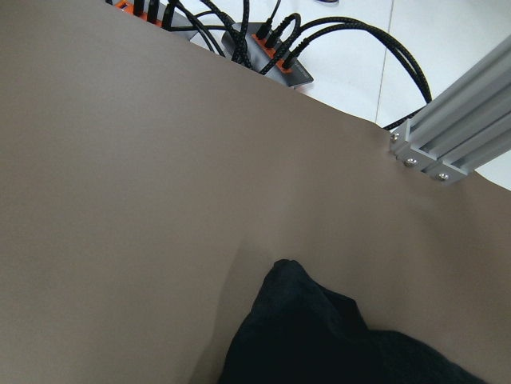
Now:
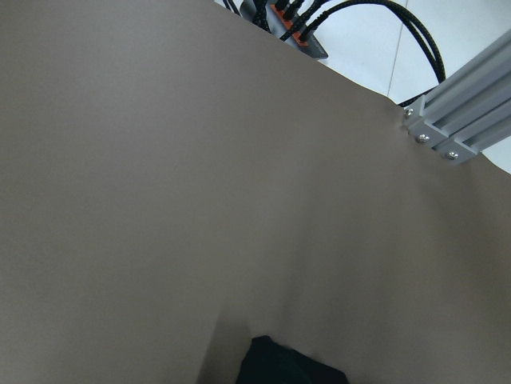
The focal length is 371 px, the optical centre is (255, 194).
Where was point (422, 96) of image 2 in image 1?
[407, 120]
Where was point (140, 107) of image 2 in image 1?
[122, 158]
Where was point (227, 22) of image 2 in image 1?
[207, 62]
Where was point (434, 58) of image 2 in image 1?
[419, 77]
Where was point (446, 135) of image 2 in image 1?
[434, 158]
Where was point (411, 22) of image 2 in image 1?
[392, 44]
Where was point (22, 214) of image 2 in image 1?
[8, 281]
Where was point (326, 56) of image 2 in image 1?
[311, 80]
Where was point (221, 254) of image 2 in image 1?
[211, 303]
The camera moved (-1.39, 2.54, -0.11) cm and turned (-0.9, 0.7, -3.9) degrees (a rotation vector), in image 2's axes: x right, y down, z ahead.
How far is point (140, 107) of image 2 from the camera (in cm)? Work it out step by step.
Same point in image 1: (122, 158)
Lens distortion: small
With the camera's turn undone = (122, 158) rotated by (0.9, -0.7, 3.9) degrees = (120, 143)
Parallax in y = 143 − 107 = 36 px
Pixels from centre = 143 − 194 = -51 px
Depth = (focal length × move down − pixels from centre × move ahead) ÷ parallax = (371 × 2.54 − (-51) × (-0.11)) ÷ 36 = (942.34 − 5.61) ÷ 36 = 936.73 ÷ 36 = 26.0 cm
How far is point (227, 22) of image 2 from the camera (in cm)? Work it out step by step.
Same point in image 1: (207, 62)
Lens distortion: small
With the camera's turn undone = (207, 62) rotated by (0.9, -0.7, 3.9) degrees = (211, 52)
Parallax in y = 52 − 22 = 30 px
Pixels from centre = 52 − 194 = -142 px
Depth = (focal length × move down − pixels from centre × move ahead) ÷ parallax = (371 × 2.54 − (-142) × (-0.11)) ÷ 30 = (942.34 − 15.62) ÷ 30 = 926.72 ÷ 30 = 30.9 cm
